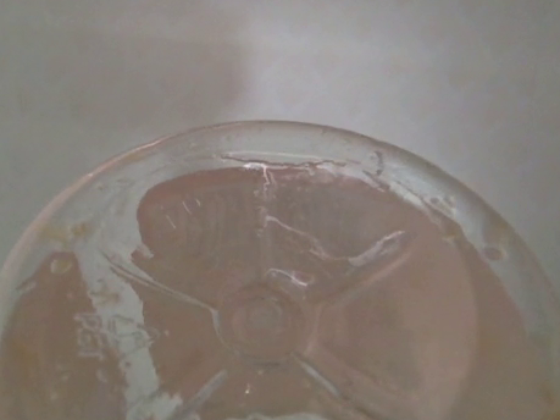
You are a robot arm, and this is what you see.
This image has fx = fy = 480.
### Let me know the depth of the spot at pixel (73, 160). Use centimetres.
50.8

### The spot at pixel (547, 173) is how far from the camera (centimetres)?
46.5

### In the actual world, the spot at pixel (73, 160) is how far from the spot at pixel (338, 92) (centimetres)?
28.9

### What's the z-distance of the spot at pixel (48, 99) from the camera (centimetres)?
50.2

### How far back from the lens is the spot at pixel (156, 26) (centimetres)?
47.9

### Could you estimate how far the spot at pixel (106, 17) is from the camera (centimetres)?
48.4

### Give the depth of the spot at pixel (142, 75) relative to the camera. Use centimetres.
48.8

